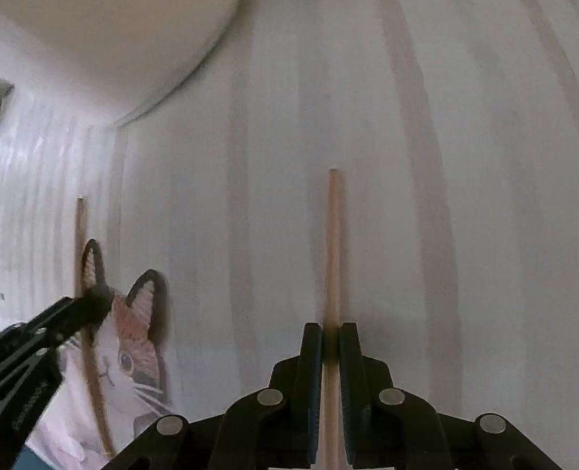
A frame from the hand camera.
please estimate depth for the surface at (335, 59)
I need it in m.
0.143 meters

What's the distance from my viewpoint to the surface at (437, 217), in m?
0.119 meters

Compute the norm of the vector from the surface at (421, 190) to the surface at (459, 410). I need it in m.
0.093 meters

What's the depth to the surface at (421, 190), in m?
0.122 meters

Let me know the depth of the surface at (306, 239). I need it in m.
0.138 meters

Determine whether the surface at (151, 77) is positioned farther from the camera than the surface at (274, 454). Reply YES or NO.
YES

Depth to the surface at (459, 410), please. I need it in m.
0.106 meters

